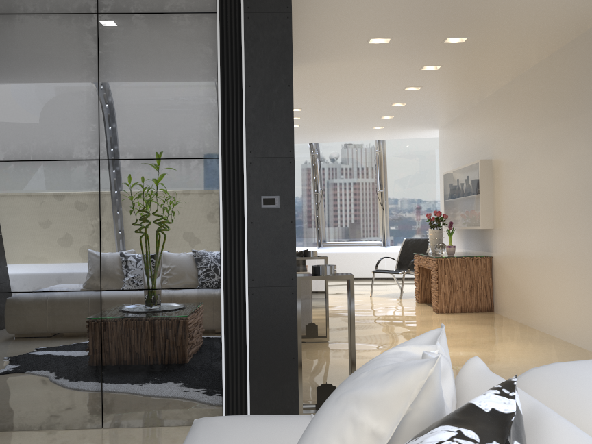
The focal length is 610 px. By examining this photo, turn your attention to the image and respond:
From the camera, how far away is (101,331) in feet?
11.9

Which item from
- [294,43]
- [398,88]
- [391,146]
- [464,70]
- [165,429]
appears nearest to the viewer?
[165,429]

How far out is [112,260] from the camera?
3.63m

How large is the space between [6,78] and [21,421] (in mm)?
2028

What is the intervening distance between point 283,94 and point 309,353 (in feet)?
5.16

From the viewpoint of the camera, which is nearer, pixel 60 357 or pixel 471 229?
pixel 60 357

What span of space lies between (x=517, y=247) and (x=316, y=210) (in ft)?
22.5

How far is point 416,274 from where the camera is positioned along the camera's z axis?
9.28 m

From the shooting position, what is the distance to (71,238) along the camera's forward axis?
3632 millimetres

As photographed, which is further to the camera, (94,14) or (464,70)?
(464,70)

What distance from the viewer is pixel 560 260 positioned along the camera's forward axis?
238 inches

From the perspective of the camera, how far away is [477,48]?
5915 mm

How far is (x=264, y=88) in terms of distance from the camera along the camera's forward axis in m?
3.66

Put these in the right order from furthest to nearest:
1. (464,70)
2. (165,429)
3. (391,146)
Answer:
(391,146)
(464,70)
(165,429)

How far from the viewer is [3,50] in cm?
364

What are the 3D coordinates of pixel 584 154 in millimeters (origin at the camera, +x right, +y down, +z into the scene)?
(2642, -619, 5509)

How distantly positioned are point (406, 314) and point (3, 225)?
18.4 ft

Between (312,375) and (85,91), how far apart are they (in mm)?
2184

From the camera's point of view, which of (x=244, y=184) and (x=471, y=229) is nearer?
(x=244, y=184)

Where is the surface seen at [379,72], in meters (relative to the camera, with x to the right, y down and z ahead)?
(0.94, -1.68, 6.82)

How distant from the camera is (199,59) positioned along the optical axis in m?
3.65

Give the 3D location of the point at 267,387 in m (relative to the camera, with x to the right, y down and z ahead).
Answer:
(-0.17, 0.99, 3.64)

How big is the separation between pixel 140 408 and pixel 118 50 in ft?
7.00
